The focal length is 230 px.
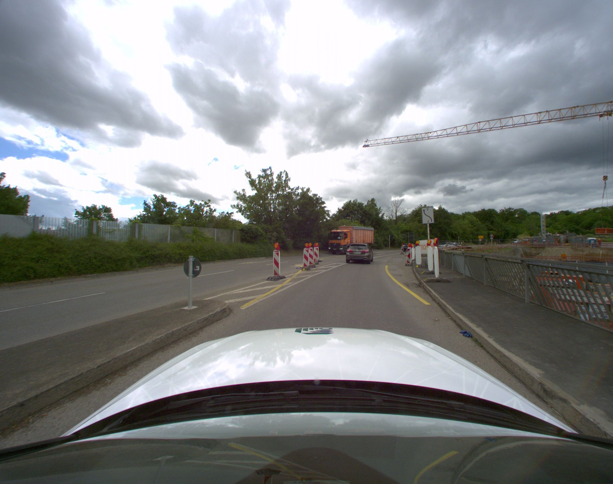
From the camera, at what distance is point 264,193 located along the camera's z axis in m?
25.6

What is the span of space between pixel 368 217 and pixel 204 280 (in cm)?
4523

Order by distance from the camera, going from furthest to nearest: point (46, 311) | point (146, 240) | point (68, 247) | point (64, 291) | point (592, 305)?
1. point (592, 305)
2. point (146, 240)
3. point (68, 247)
4. point (64, 291)
5. point (46, 311)

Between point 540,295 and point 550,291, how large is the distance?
46 centimetres

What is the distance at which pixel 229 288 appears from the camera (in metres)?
7.25

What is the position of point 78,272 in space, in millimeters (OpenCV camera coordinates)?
(-9941, 1331, 9808)

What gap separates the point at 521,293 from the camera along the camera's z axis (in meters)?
5.36

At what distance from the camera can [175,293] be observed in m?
6.64

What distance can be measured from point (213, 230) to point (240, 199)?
10216 mm

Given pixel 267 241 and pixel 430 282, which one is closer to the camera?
pixel 430 282

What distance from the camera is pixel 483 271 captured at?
305 inches

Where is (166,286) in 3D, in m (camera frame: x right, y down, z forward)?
(-5.01, 1.56, 7.96)

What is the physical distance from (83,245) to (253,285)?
916cm

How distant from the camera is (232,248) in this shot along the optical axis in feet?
62.0

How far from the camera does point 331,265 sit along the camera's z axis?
1444 cm

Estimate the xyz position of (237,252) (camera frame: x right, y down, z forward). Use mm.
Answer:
(-6050, 971, 19029)

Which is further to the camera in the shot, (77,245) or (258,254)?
(258,254)

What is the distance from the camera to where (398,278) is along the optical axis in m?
9.61

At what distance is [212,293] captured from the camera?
6512mm

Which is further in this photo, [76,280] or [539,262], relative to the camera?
[76,280]

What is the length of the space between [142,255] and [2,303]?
22.8ft

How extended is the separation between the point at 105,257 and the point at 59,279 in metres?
2.14

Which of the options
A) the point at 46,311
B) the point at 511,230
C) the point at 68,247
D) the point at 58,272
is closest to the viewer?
the point at 46,311
